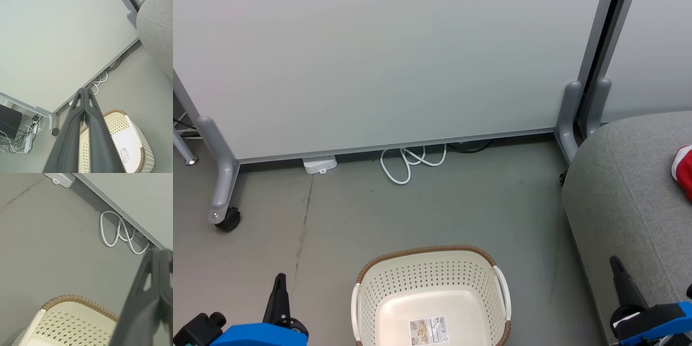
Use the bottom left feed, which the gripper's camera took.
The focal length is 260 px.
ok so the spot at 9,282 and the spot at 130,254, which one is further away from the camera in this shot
The spot at 130,254 is the farther one.
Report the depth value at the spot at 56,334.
It's about 55.5 cm away.
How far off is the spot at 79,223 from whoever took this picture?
That's 79.4 cm.
